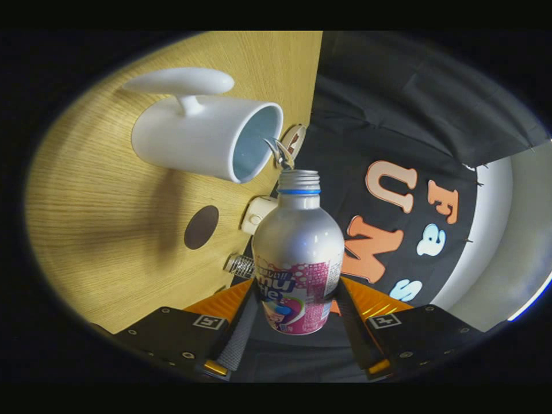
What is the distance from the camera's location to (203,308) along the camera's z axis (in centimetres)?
8.9

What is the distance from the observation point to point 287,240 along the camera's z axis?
0.106 meters

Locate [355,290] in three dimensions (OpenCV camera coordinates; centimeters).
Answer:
(5.5, 6.8, 10.9)

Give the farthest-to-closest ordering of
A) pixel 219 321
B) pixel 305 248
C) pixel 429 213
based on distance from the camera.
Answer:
pixel 429 213 > pixel 305 248 > pixel 219 321

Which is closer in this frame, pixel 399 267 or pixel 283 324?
pixel 283 324

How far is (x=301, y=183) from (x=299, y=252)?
0.047 metres

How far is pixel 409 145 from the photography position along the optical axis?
63.3 cm

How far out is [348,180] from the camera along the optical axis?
694 millimetres

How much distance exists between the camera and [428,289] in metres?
0.624

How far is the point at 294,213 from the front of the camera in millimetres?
114

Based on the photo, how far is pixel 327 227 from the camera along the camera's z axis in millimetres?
112

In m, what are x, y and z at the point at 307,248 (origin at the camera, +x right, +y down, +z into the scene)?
(0.018, 0.027, 0.104)

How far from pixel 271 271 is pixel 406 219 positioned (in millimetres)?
781

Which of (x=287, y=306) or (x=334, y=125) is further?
(x=334, y=125)

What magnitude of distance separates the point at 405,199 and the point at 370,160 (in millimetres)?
249

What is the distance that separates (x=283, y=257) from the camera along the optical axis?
0.106 m
